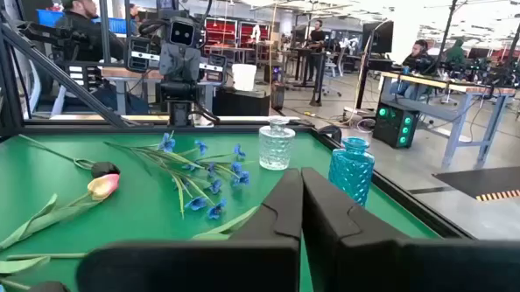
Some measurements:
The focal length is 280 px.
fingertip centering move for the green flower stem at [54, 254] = Left: 244 millimetres, down: 173 millimetres
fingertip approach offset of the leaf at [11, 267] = 122 millimetres
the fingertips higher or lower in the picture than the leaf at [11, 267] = Higher
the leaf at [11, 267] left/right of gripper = Left
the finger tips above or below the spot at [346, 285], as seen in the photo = Above
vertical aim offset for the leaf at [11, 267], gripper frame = Down: 166 millimetres
